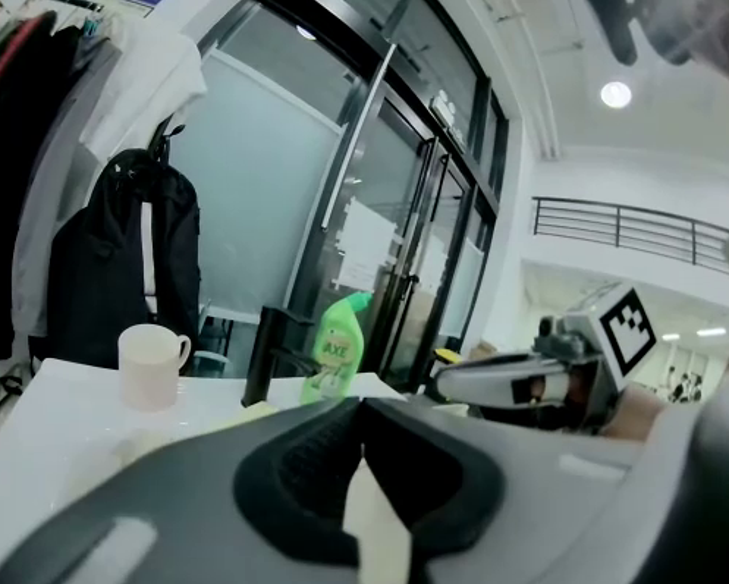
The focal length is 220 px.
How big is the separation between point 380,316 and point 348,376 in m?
1.410

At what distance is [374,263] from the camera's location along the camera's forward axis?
1603 mm

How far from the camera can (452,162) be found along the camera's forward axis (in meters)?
1.994

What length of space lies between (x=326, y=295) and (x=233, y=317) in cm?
56.3

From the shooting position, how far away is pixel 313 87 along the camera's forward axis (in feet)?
3.403

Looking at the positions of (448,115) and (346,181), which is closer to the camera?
(346,181)

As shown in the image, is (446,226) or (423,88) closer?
(423,88)

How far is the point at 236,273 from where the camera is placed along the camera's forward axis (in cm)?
102.9

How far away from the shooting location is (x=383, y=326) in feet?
5.991

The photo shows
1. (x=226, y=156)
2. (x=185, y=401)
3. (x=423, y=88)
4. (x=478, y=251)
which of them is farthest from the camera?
(x=478, y=251)

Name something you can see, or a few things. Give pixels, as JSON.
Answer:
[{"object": "bag", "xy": [123, 256]}]

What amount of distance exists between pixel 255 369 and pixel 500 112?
490.6 cm

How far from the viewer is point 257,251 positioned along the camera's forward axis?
1076 millimetres

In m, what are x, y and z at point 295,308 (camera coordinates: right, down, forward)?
(-0.383, 0.095, 1.197)

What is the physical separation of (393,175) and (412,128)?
19.97 inches

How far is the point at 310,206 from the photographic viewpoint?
3.964 feet

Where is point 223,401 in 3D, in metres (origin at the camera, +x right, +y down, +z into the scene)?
(-0.231, 0.183, 0.307)

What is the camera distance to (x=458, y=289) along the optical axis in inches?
106.24
